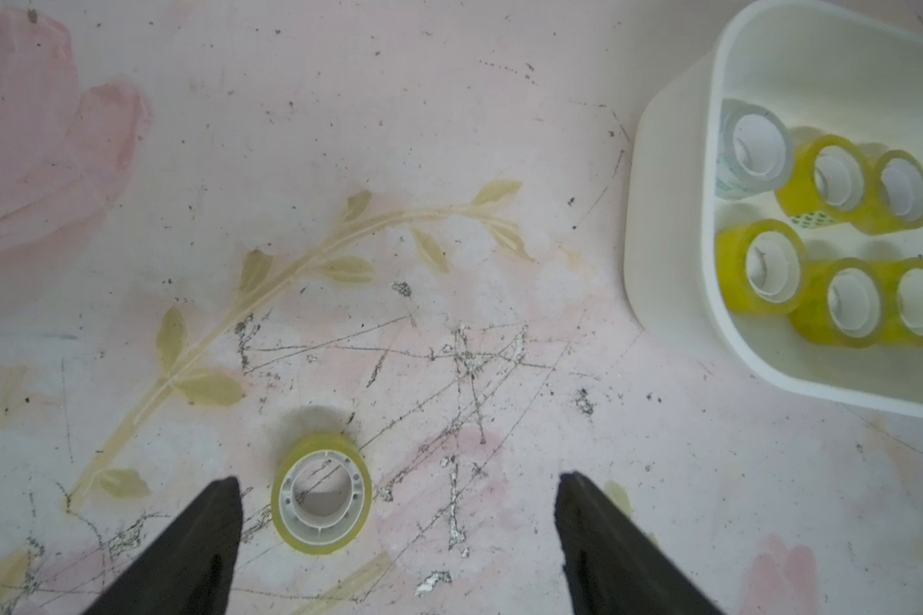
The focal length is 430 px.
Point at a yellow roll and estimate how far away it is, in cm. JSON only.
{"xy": [761, 252], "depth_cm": 24.4}
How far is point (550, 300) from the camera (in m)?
0.223
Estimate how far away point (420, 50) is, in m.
0.226
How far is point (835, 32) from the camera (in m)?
0.201
